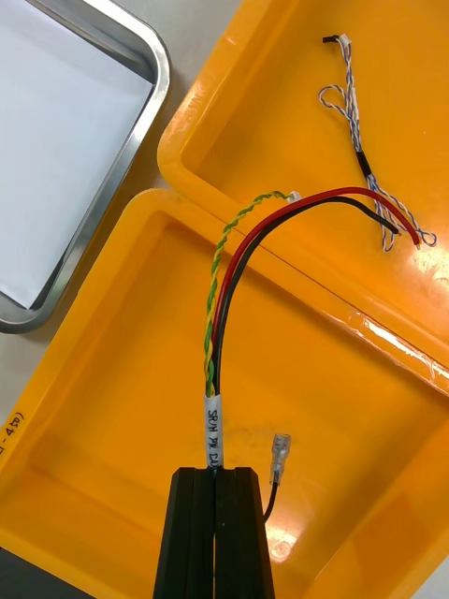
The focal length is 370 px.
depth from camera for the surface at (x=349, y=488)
I'd say 34.5 cm.
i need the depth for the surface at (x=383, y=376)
It's roughly 32.5 cm from the lens.
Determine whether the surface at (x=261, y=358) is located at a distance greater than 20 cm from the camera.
Yes.
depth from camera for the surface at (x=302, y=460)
Somewhere near 34.0 cm.
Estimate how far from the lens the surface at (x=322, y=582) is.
It's about 35.3 cm away.
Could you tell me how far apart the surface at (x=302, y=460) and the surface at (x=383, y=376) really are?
Somewhere around 10.7 cm.
